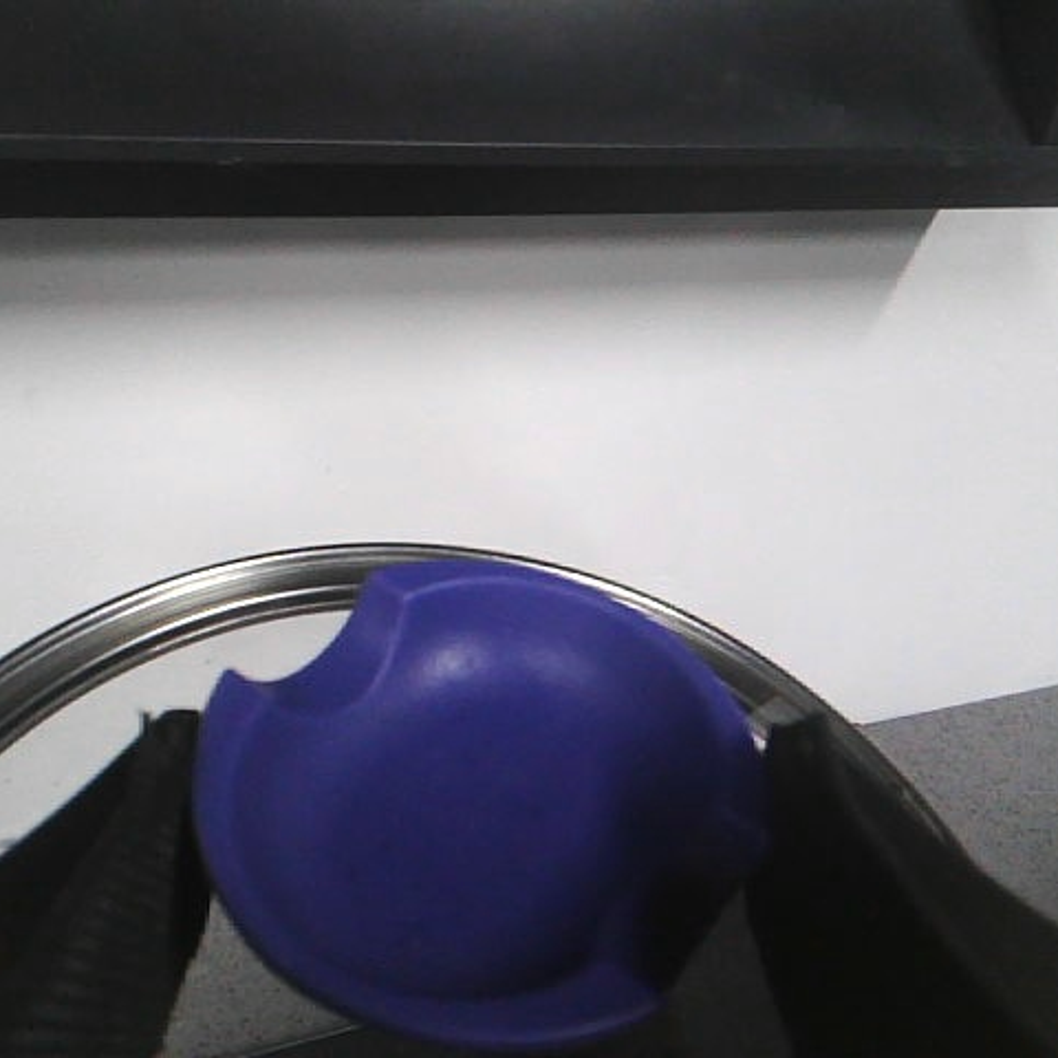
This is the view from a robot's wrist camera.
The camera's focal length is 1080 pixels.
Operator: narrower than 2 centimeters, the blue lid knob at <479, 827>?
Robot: No.
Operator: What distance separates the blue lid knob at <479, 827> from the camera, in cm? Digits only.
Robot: 11.2
